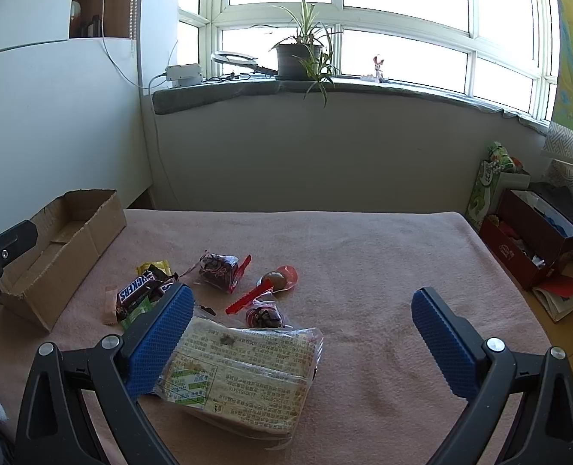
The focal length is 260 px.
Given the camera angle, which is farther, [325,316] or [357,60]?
[357,60]

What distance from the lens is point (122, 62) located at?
1.797ft

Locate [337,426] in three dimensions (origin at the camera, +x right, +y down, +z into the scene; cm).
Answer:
(3.6, 15.0, 16.0)

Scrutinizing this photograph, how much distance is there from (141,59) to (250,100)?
417mm

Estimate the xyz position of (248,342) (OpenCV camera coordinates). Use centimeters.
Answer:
(-2.7, 7.9, 17.6)

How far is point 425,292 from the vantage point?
9.3cm

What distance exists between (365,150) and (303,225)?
48.6 centimetres

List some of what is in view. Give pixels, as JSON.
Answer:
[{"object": "clear-wrapped cracker pack", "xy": [243, 374]}]

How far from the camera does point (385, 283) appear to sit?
290mm

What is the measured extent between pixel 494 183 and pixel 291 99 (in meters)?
0.722

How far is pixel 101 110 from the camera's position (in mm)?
528

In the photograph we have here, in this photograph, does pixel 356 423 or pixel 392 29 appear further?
pixel 392 29

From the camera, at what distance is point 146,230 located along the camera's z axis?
15.13 inches

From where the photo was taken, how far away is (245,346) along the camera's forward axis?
17.4cm

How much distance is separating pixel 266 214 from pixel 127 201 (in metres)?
0.559

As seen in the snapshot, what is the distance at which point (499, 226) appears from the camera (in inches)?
26.37

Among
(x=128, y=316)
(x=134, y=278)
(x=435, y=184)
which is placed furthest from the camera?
(x=435, y=184)

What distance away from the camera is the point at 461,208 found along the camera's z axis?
33.51 inches
